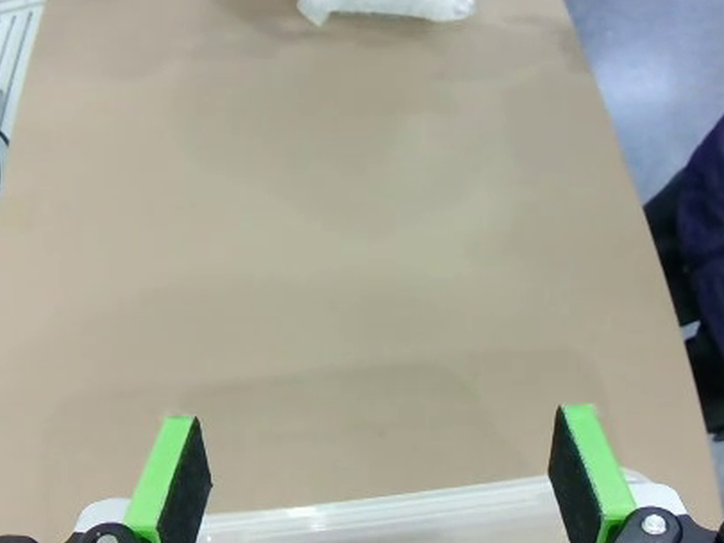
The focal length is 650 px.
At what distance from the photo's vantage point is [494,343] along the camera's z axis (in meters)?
0.50

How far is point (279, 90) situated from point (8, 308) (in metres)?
0.32

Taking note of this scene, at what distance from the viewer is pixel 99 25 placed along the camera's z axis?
0.65 meters

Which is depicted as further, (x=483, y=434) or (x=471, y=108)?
(x=471, y=108)

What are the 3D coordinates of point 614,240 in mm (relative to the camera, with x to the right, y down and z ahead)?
(218, -26, 537)

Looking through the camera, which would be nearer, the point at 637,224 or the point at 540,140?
the point at 637,224

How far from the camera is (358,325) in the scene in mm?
508

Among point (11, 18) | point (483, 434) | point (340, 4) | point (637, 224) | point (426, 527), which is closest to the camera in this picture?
point (426, 527)

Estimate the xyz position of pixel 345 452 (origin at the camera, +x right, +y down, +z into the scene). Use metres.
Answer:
(-0.012, 0.133, 0.467)

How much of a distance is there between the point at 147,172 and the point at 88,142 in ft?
0.26

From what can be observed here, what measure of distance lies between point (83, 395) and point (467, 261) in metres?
0.33

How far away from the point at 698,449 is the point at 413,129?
1.220ft

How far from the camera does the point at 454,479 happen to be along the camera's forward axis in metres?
0.46

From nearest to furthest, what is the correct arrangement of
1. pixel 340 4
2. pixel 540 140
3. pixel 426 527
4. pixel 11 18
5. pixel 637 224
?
pixel 426 527 → pixel 637 224 → pixel 540 140 → pixel 340 4 → pixel 11 18

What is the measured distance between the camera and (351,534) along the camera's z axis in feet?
1.40

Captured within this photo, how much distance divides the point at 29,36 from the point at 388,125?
0.61 meters

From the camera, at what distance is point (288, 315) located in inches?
20.17

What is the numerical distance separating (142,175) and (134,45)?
17.3 cm

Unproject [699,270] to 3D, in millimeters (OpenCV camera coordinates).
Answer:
(360, 2, 632)

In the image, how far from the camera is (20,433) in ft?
1.54

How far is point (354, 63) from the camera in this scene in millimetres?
619

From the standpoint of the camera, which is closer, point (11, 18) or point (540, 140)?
point (540, 140)

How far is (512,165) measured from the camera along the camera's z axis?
1.865 ft
